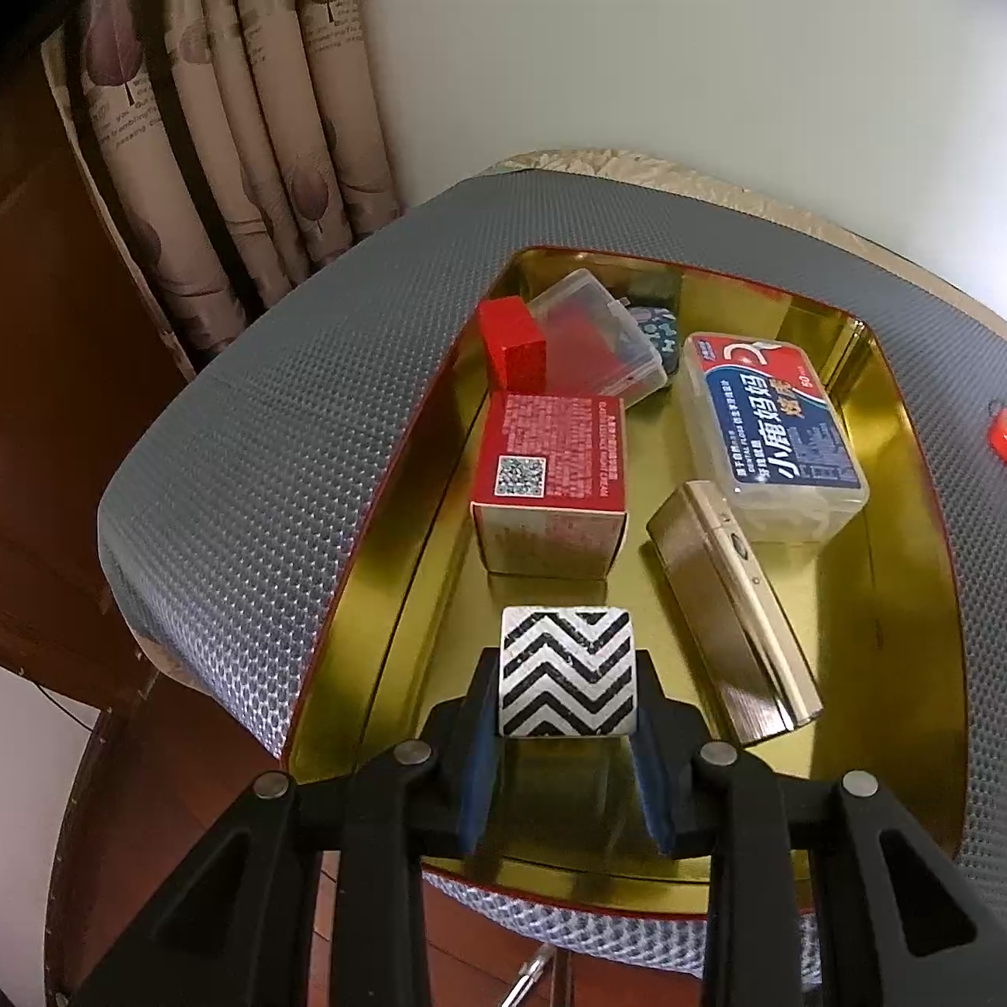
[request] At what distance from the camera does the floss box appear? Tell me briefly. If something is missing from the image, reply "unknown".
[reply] Roughly 152 mm.
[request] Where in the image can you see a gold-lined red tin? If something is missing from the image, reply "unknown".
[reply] (921, 605)
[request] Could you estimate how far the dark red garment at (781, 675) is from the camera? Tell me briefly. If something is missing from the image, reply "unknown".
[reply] unknown
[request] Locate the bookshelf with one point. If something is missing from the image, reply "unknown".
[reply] unknown
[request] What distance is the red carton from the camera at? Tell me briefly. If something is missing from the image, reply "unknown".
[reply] Depth: 127 mm.
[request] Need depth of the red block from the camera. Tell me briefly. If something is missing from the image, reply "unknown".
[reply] About 136 mm.
